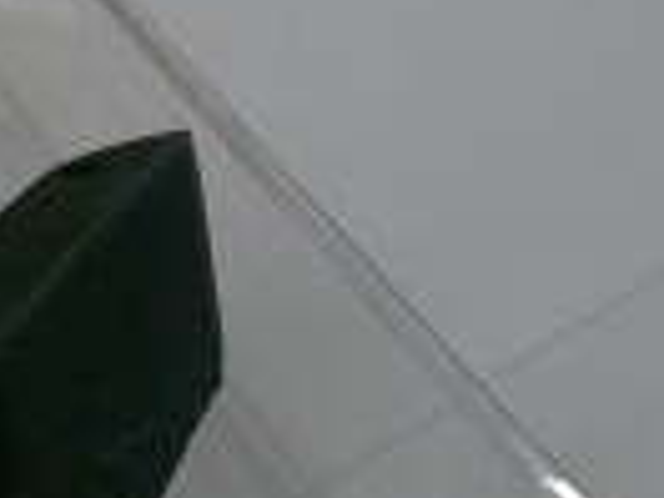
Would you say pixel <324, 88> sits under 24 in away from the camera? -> Yes.
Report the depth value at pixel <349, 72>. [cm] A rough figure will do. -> 27 cm.
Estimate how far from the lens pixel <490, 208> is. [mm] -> 239 mm.
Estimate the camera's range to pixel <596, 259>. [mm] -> 228 mm.
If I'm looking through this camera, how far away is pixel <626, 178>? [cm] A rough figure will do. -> 24 cm.
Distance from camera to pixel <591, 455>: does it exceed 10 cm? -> Yes.
